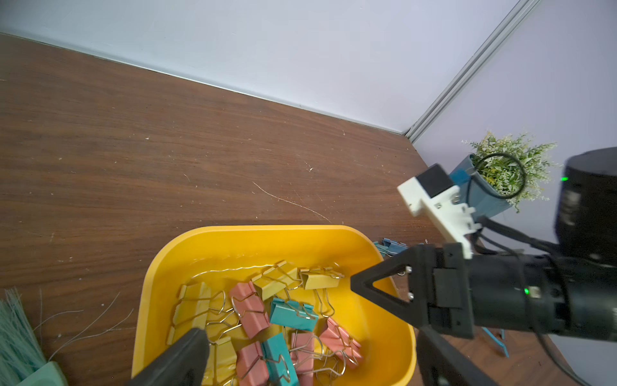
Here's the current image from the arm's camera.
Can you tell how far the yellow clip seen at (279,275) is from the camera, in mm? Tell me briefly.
Close to 262 millimeters.
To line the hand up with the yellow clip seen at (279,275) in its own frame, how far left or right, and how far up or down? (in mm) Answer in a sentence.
Shift 35 millimeters left and 98 millimeters down.
